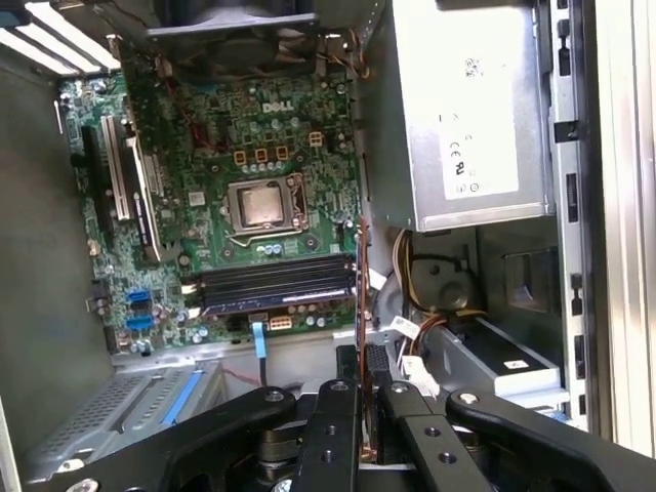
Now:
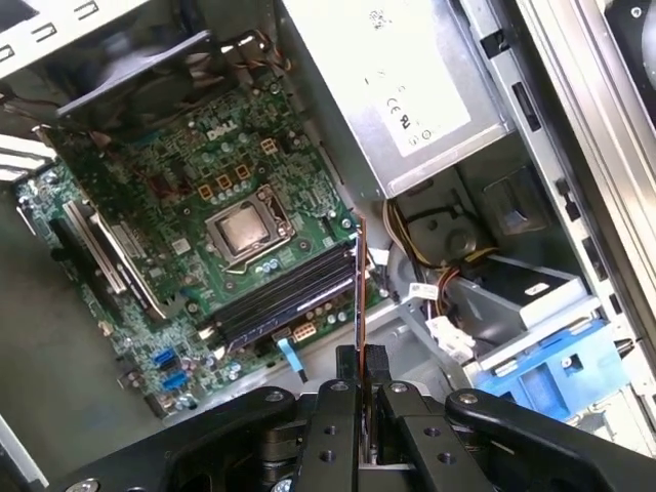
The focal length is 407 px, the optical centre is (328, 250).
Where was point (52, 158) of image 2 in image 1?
[109, 69]
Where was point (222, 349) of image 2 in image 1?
[198, 310]
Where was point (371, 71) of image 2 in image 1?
[447, 111]
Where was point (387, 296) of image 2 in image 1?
[369, 319]
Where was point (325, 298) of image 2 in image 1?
[312, 299]
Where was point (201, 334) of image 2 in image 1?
[183, 288]
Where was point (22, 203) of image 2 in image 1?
[62, 99]
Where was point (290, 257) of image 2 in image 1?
[294, 249]
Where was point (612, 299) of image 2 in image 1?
[581, 400]
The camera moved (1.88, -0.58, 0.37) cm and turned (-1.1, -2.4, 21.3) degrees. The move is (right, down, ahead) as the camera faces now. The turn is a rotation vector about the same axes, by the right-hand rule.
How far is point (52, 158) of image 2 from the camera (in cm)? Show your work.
Match in image 1: (109, 69)
Lens distortion: small
Corrected for the turn = (109, 69) rotated by (1.1, 2.4, -21.3) degrees = (78, 152)
Parallax in x = 78 - 52 = 26 px
Pixels from centre = 78 - 328 = -250 px
Depth = (focal length * move right - pixels from centre * move ahead) / parallax = (407 * 1.88 - (-250) * 0.37) / 26 = (765.16 - (-92.5)) / 26 = 857.66 / 26 = 33.0 cm
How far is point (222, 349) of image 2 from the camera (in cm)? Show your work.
Match in image 1: (198, 310)
Lens distortion: small
Corrected for the turn = (198, 310) rotated by (1.1, 2.4, -21.3) degrees = (245, 341)
Parallax in x = 245 - 222 = 23 px
Pixels from centre = 245 - 328 = -83 px
Depth = (focal length * move right - pixels from centre * move ahead) / parallax = (407 * 1.88 - (-83) * 0.37) / 23 = (765.16 - (-30.71)) / 23 = 795.87 / 23 = 34.6 cm
